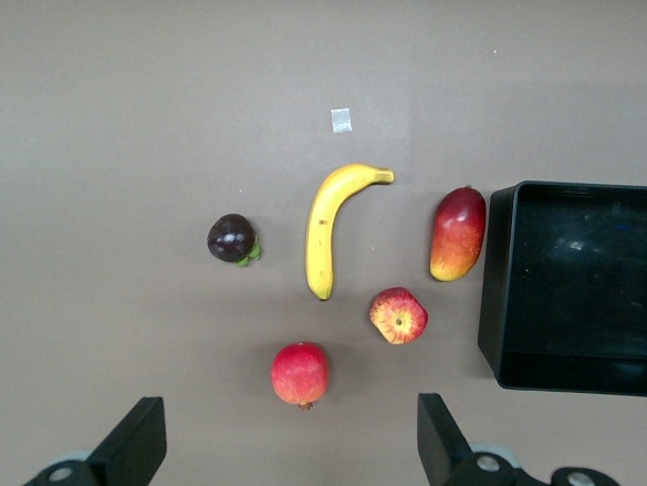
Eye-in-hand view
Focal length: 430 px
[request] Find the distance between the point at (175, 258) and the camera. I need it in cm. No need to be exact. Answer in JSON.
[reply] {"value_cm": 59}
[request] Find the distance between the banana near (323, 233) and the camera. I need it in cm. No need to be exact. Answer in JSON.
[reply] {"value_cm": 55}
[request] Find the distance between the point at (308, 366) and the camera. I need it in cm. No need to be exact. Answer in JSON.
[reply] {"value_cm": 54}
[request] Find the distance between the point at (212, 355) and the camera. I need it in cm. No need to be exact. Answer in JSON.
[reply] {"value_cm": 60}
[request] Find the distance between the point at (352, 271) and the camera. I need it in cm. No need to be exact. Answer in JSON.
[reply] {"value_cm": 59}
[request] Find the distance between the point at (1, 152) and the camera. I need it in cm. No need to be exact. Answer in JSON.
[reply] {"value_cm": 58}
